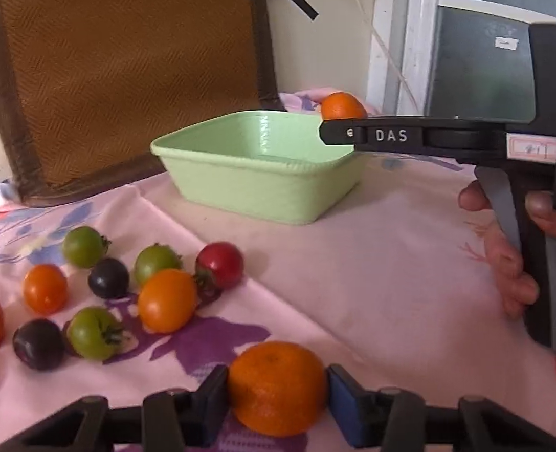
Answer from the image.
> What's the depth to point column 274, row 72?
around 55.4 cm
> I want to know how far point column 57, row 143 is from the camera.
around 40.1 cm
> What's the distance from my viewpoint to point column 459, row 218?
around 31.2 cm
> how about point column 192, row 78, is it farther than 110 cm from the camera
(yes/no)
no
